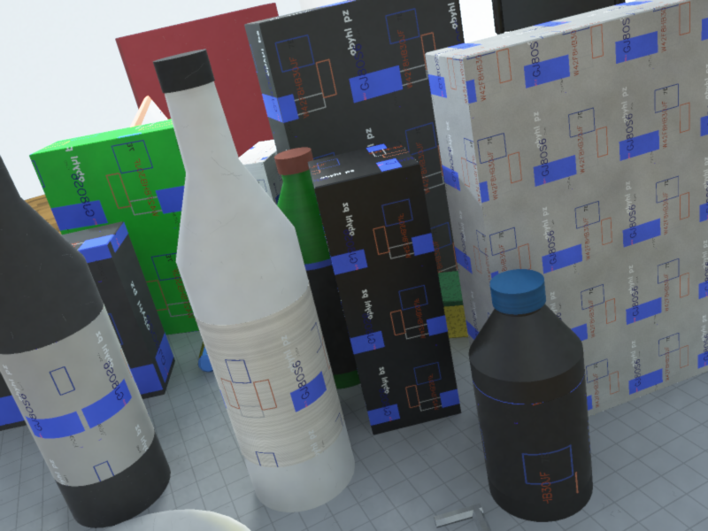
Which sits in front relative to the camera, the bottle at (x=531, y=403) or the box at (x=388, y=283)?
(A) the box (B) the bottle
(B)
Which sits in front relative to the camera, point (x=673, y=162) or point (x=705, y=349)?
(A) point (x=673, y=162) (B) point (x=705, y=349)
(A)
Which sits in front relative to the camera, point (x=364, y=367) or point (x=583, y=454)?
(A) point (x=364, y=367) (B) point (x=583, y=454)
(B)
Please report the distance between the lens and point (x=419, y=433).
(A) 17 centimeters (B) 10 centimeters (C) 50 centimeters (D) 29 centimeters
(C)
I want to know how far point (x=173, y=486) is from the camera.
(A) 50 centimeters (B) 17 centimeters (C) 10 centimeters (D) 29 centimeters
(A)
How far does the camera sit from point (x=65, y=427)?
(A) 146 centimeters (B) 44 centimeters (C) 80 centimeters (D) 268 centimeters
(B)
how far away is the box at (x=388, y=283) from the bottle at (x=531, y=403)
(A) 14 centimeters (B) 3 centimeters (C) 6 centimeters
(A)
